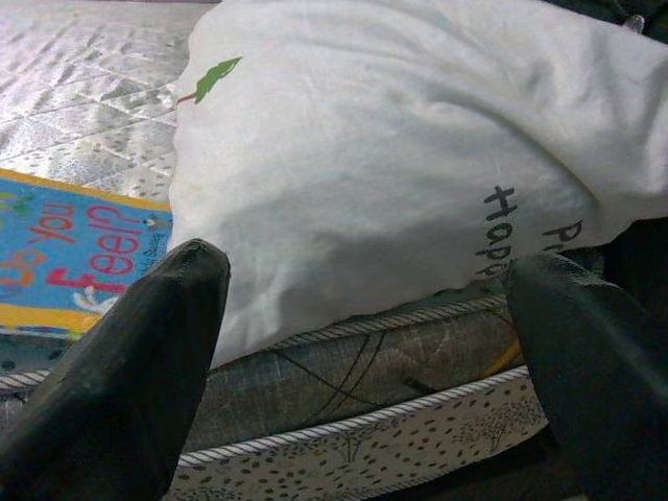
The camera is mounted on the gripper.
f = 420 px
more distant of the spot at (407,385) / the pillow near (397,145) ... the spot at (407,385)
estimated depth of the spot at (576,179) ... 23.7 cm
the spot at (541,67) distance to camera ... 24.7 cm
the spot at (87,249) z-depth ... 30.9 cm
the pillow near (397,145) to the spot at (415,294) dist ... 9.7 cm
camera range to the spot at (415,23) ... 27.9 cm
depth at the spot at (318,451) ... 30.2 cm
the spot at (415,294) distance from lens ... 27.3 cm
